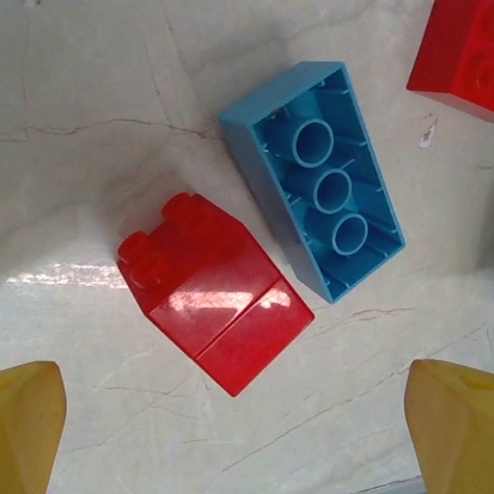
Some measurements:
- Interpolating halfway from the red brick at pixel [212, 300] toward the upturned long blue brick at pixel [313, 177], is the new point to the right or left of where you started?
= right
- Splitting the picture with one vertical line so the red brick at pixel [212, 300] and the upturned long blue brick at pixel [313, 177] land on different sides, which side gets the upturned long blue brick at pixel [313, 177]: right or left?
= right
